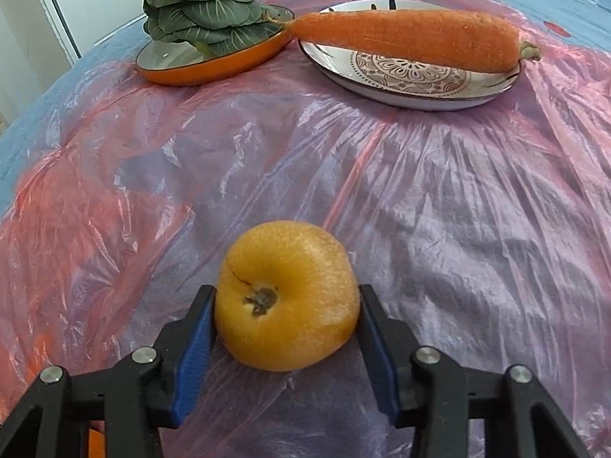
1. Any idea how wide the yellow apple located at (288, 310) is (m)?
0.047 meters.
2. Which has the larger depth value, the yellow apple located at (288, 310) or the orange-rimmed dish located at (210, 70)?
The orange-rimmed dish.
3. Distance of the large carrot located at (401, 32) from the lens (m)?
0.206 meters.
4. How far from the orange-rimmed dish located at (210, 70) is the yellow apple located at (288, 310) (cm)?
22.7 centimeters.
